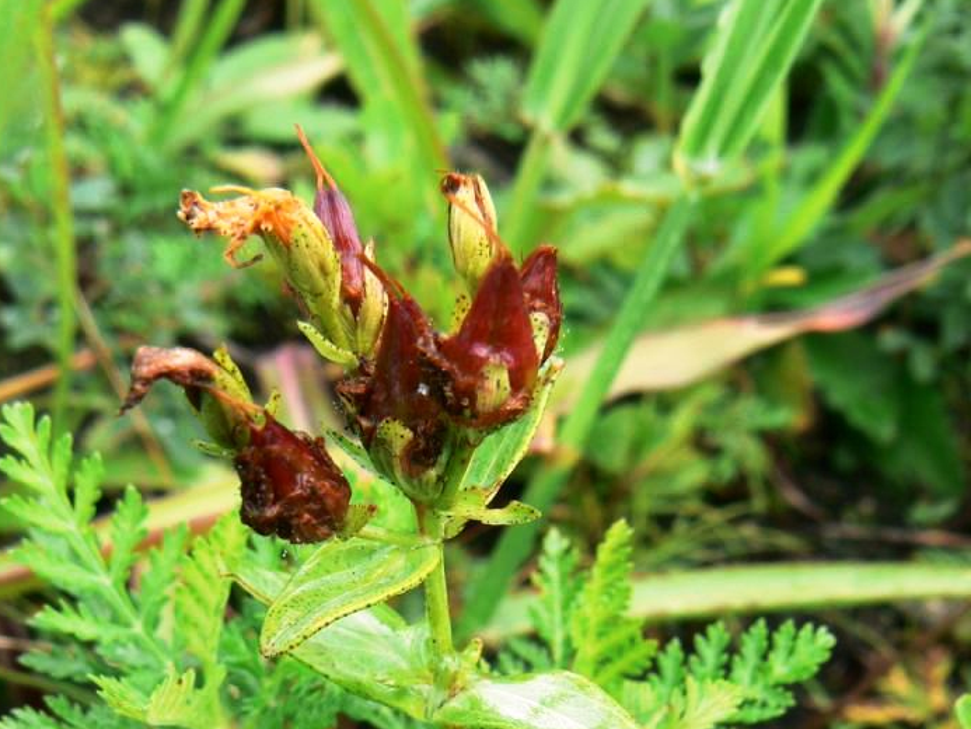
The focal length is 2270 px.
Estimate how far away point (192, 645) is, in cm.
20.2
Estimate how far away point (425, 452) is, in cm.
17.5
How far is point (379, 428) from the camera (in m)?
0.174
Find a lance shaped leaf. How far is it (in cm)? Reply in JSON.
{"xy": [556, 721], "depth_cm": 18.3}
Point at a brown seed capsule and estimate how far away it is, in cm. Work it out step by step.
Pixel: (255, 446)
Edges: (152, 346), (338, 530)
Span in pixels = sqrt((338 - 152)**2 + (530 - 346)**2) = 262 px
True span ~ 2.0 cm
Distance from the camera = focal length * true span / span in pixels = 2270 * 2.0 / 262 = 17.3 cm
